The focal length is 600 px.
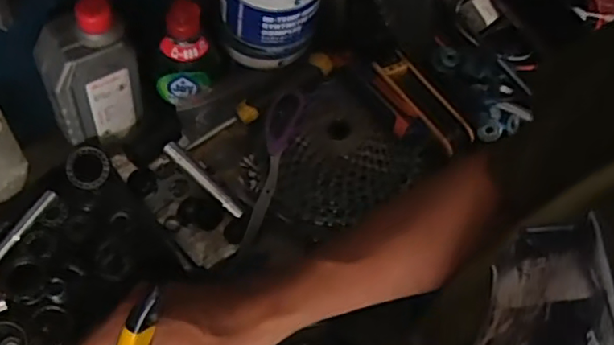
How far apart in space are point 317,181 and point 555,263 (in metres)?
0.32

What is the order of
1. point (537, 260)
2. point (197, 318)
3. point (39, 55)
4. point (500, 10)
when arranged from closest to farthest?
point (537, 260) → point (197, 318) → point (39, 55) → point (500, 10)

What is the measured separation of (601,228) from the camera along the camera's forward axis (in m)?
0.26

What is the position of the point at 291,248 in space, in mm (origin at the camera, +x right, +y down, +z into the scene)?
(-16, 75, 587)

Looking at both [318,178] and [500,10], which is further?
[500,10]

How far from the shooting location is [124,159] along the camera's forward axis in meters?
0.63

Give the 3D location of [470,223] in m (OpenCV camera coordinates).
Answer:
(0.114, 0.036, 0.430)

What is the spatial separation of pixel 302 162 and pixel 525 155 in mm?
245

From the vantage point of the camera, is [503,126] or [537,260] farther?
[503,126]

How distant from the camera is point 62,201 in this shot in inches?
22.90

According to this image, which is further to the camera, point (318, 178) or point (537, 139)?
point (318, 178)

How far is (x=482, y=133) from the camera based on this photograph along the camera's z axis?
619 millimetres

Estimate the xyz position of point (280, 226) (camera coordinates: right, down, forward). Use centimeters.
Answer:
(-2.7, 5.4, 59.8)

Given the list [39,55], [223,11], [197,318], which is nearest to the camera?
[197,318]

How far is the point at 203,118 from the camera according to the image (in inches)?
24.70

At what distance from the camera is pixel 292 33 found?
585 millimetres

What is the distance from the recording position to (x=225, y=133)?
25.02 inches

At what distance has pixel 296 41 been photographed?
0.60 m

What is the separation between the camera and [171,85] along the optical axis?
0.61 metres

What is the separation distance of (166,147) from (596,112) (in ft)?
1.37

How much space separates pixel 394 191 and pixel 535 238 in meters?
0.29

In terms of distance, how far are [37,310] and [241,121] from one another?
0.27 meters

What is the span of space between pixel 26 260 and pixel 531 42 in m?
0.58
